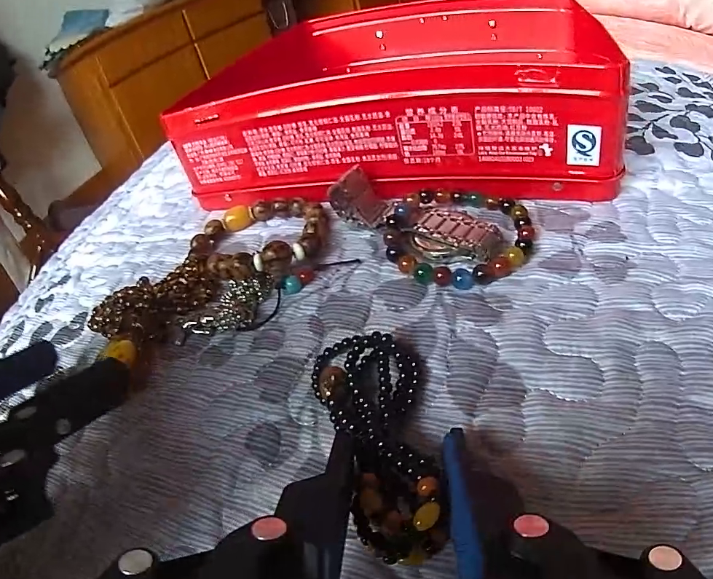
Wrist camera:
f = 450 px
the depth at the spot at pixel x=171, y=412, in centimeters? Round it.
16 centimeters
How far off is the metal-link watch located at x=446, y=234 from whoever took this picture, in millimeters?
181 millimeters
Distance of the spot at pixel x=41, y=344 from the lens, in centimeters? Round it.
18 centimeters
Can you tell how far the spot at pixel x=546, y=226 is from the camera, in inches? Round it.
7 inches
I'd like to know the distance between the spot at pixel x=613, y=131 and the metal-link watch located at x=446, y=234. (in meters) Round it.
0.09 meters
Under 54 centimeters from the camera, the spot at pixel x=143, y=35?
no
